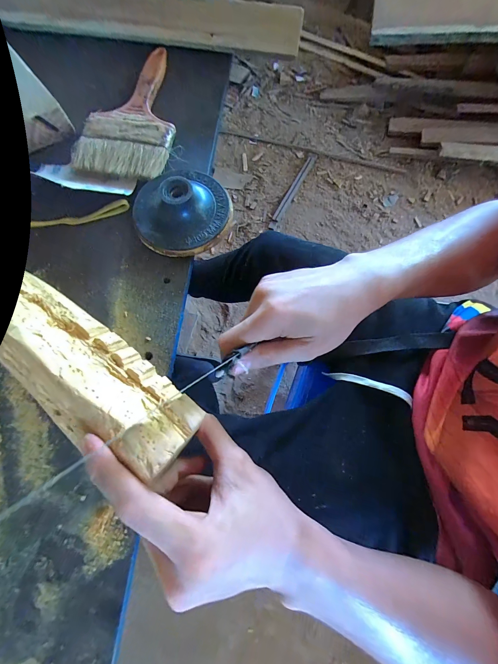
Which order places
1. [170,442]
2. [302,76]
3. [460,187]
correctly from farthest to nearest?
[302,76], [460,187], [170,442]

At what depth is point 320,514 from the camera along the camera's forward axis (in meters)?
0.322

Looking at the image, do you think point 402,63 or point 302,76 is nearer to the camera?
point 402,63

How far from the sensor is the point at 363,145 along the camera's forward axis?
127.0 centimetres

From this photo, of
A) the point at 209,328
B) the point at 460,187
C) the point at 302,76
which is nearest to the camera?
the point at 209,328

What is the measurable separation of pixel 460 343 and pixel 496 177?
1.269 m

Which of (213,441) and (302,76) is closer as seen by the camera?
(213,441)

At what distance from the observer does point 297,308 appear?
0.201 metres

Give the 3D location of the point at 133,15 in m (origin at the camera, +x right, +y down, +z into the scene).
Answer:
(-0.129, -0.354, 0.304)

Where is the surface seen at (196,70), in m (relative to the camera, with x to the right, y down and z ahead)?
(-0.064, -0.317, 0.329)

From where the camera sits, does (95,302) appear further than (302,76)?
No

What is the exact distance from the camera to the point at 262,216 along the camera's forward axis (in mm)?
1157

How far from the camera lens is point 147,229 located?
0.244 m

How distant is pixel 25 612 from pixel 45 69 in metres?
0.582

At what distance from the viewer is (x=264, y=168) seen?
123.9 centimetres

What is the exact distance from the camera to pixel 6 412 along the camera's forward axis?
8.28 inches

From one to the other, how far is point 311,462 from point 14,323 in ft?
1.103

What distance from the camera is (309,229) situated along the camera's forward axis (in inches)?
44.48

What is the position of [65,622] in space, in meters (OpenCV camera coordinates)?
(-0.117, 0.185, 0.173)

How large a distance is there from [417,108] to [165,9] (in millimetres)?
1394

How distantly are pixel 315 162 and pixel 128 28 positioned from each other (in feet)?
3.636

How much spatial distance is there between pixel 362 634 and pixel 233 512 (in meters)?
0.133

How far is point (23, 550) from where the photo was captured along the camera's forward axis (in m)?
0.185
